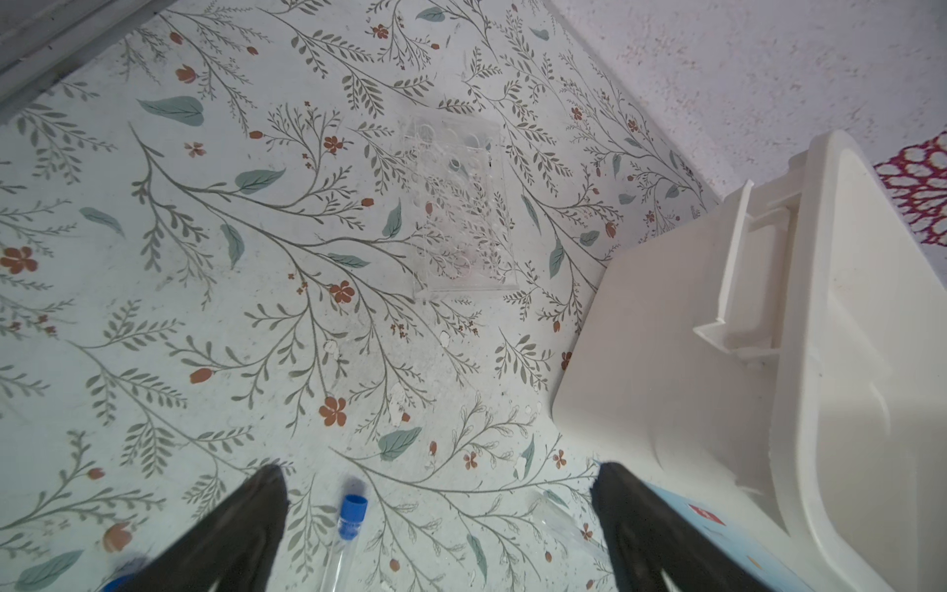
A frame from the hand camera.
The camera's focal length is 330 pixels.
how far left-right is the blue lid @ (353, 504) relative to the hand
About 5.5 cm to the left.

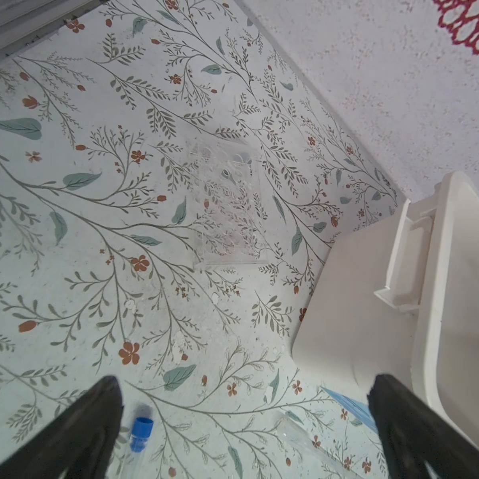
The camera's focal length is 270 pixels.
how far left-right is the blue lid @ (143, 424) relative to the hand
About 8.6 cm to the left.

